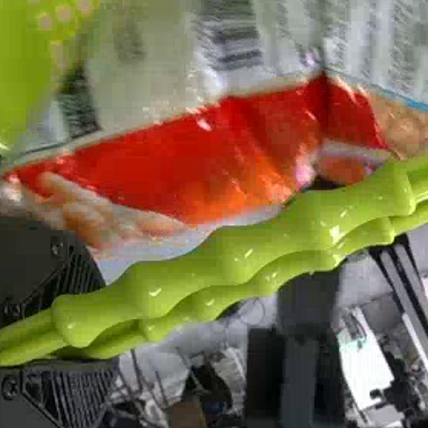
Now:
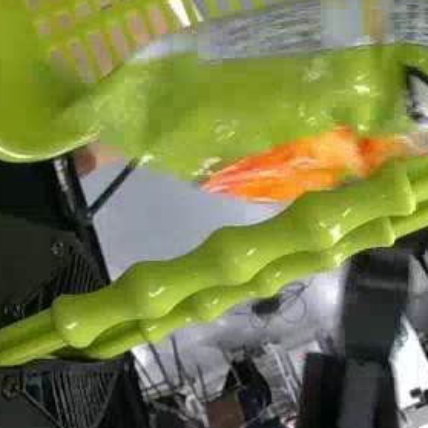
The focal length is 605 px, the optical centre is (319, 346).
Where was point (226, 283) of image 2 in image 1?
moved
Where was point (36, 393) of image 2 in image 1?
on the gripper
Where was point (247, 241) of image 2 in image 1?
moved
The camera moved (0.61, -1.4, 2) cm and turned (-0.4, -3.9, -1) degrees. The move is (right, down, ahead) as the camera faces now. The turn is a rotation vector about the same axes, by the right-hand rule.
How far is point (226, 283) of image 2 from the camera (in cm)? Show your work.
In image 1: it moved, so can't triangulate
Estimated depth ≈ 15.0 cm
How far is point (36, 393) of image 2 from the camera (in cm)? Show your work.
In image 1: it moves with the camera, so can't triangulate
Estimated depth ≈ 16.0 cm
